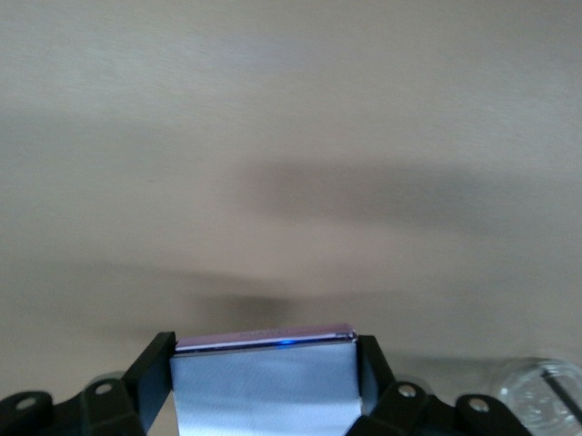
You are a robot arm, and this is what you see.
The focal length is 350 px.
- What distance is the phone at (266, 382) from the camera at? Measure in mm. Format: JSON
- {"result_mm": 136}
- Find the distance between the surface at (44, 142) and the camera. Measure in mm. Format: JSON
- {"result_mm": 186}
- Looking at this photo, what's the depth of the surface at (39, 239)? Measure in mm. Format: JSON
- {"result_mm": 199}
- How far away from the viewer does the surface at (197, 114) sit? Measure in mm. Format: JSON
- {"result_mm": 183}
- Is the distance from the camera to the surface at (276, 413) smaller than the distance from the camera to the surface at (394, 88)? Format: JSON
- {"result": true}
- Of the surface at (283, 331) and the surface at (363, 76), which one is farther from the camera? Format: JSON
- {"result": "surface at (363, 76)"}
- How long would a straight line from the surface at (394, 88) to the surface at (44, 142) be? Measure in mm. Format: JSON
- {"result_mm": 187}
